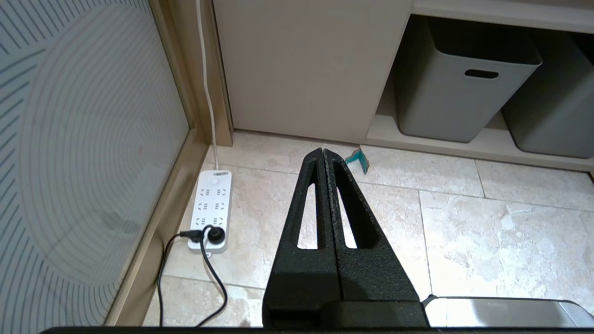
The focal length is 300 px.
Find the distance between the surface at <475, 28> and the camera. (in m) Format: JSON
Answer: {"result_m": 0.868}
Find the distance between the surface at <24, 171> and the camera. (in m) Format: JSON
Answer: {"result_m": 0.341}
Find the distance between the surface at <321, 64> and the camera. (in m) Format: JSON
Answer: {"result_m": 0.711}
